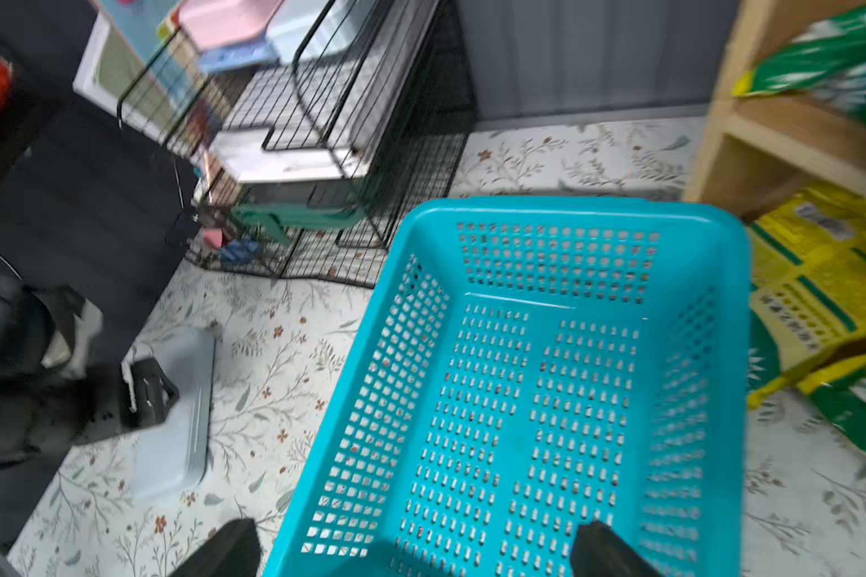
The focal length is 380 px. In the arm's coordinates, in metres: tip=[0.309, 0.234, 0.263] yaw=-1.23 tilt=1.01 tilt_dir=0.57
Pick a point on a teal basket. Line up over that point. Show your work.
Teal basket: pixel (537, 404)
Where the gripper would land: (530, 547)
Error right in the image ≈ 0.021 m
Error up in the image ≈ 0.109 m
Image right, in the arm's axes = (cos(yaw), sin(yaw)) = (cos(-1.23), sin(-1.23)) = (0.334, -0.942)
Image up, in the arm's axes = (-sin(yaw), cos(yaw)) = (0.942, 0.334)
Move = error right × image right + error up × image up = 0.021 × (0.334, -0.942) + 0.109 × (0.942, 0.334) = (0.110, 0.017) m
Goal = tip + move = (0.309, 0.234) + (0.110, 0.017) = (0.419, 0.251) m
Length of the move = √(0.110² + 0.017²) = 0.111 m
Lined up before moving (within 0.02 m)? 0.111 ≥ 0.02, so no
